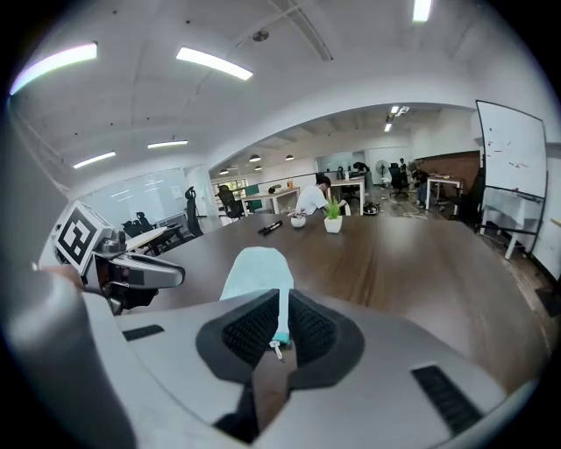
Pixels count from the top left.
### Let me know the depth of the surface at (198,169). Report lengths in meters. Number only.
4.52

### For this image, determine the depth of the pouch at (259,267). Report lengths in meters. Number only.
0.26

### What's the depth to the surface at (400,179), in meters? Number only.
3.32

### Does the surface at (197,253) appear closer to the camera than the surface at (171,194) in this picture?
yes

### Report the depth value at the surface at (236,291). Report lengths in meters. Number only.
0.23

